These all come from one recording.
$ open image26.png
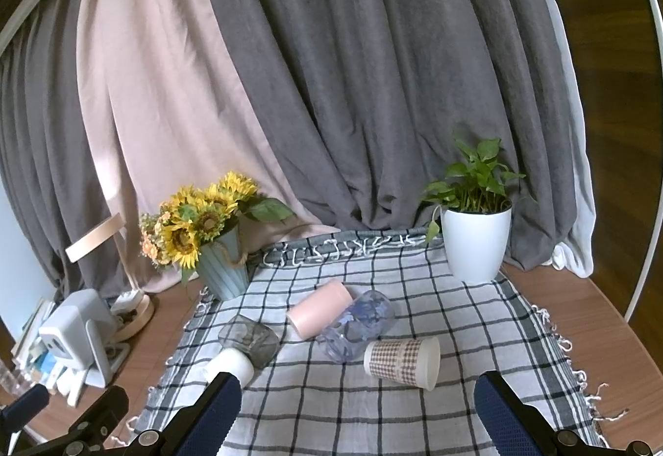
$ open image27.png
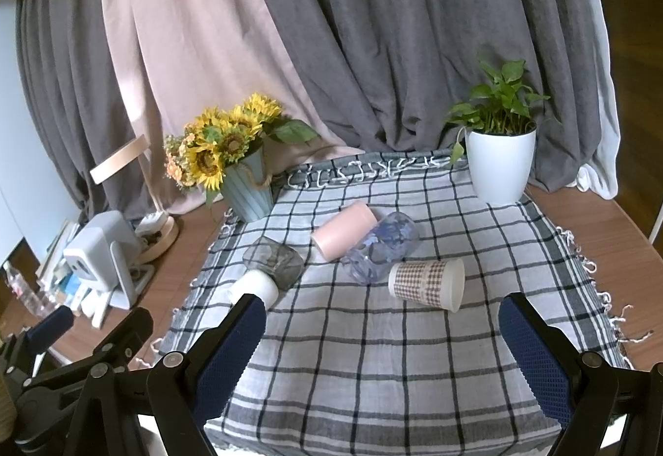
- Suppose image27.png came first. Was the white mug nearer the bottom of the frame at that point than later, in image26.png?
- No.
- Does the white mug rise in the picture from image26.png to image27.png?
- Yes.
